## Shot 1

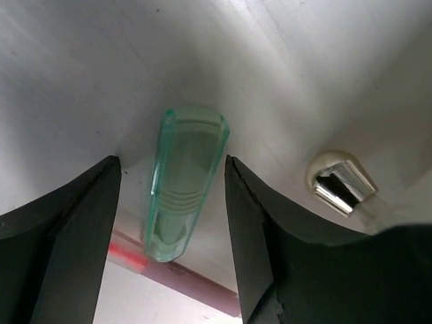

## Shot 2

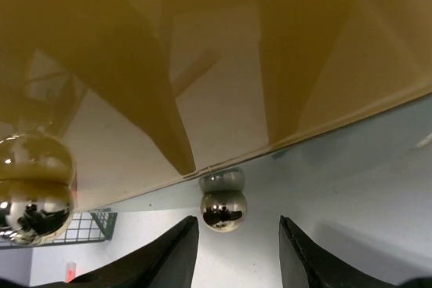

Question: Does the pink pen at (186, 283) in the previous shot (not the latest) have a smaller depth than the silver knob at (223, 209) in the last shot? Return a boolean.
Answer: false

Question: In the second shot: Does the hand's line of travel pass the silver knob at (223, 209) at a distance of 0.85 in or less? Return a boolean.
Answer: true

